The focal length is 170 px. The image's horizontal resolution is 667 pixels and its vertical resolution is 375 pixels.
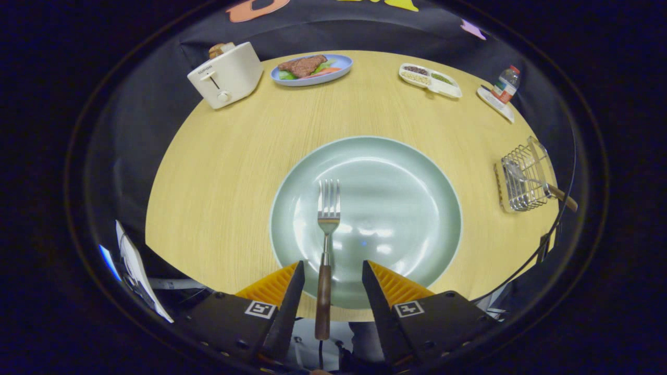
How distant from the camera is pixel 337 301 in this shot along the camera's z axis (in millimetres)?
128

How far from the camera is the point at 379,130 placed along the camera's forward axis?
228mm

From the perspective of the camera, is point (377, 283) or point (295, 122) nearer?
point (377, 283)

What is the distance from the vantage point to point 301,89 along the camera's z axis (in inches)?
11.18

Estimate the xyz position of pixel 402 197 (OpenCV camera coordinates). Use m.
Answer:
(0.072, 0.008, 0.180)

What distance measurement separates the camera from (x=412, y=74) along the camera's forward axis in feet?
0.909

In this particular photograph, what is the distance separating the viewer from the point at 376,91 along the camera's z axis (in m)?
0.269

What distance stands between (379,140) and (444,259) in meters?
0.169

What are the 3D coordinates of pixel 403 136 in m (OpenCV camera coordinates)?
(0.096, -0.093, 0.223)

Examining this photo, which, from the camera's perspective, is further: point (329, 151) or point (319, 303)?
point (329, 151)

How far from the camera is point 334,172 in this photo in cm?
19.3

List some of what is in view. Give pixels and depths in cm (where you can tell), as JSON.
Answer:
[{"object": "white toaster", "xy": [226, 78]}, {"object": "small bottle", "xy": [505, 84]}, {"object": "wire cutlery holder", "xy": [522, 183]}, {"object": "white divided tray", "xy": [430, 80], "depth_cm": 26.2}, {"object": "pale green plate", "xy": [401, 208], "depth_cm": 17.6}, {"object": "spoon", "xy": [557, 194]}]

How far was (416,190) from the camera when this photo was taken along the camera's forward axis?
0.180 meters

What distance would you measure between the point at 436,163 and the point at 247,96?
0.424 m

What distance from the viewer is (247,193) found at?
20.1cm

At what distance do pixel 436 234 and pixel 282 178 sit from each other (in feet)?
0.659

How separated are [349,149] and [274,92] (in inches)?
10.46

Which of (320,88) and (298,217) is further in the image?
(320,88)
